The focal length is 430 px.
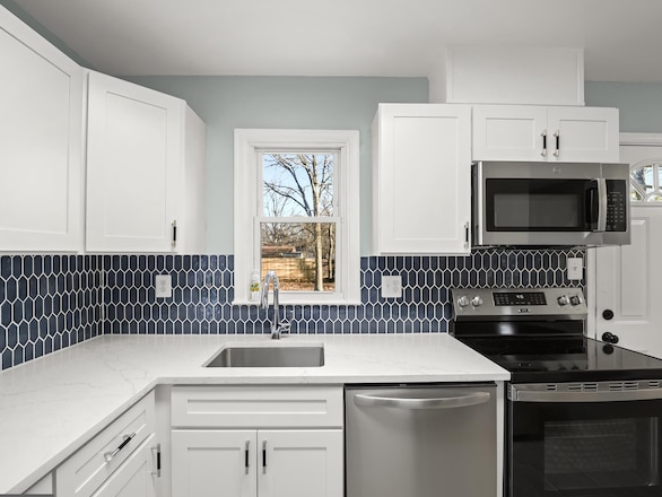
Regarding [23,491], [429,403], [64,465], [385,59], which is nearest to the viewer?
[23,491]

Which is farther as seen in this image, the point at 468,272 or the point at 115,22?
the point at 468,272

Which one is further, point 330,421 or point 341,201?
point 341,201

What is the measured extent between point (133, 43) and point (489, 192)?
1869 millimetres

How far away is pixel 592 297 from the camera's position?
2496mm

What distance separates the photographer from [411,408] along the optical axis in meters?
1.66

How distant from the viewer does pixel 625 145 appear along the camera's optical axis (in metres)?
2.54

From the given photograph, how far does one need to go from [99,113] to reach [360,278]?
1.51 meters

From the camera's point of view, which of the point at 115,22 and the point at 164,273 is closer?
the point at 115,22

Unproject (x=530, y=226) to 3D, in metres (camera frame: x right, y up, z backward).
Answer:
(0.96, 0.11, -2.07)

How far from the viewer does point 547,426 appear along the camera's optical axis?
1.69 m

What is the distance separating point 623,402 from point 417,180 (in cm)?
127

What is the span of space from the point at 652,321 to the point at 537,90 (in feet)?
5.00

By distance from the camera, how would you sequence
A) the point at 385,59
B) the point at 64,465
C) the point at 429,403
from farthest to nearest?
the point at 385,59 → the point at 429,403 → the point at 64,465

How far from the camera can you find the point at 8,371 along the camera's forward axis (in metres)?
1.67

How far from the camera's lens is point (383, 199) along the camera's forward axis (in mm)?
2104

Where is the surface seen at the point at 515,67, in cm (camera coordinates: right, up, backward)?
(92, 91, -215)

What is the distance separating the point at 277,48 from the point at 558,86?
4.67 ft

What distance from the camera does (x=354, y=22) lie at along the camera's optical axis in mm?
1906

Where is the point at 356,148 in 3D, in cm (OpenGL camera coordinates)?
(14, 57, -244)

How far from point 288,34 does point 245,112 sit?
575 millimetres

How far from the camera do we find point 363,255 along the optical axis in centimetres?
246

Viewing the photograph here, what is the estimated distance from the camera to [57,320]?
1997 mm
